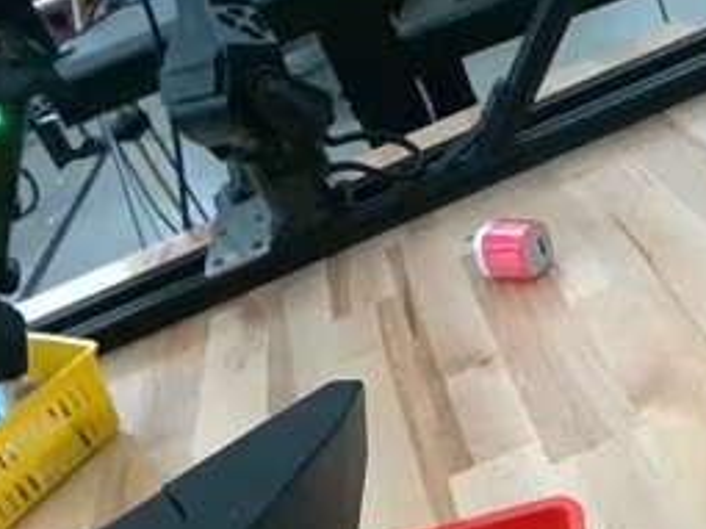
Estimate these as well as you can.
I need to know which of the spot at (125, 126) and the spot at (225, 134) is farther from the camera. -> The spot at (125, 126)
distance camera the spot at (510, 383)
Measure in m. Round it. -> 0.43 metres
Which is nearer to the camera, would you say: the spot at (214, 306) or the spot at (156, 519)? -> The spot at (156, 519)
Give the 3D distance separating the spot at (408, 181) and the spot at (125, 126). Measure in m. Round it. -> 0.60 metres
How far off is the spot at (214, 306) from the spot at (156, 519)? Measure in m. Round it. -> 0.60 metres
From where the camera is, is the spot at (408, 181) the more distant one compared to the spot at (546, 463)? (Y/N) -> Y
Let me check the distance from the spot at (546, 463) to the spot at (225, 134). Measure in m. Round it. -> 0.34 metres
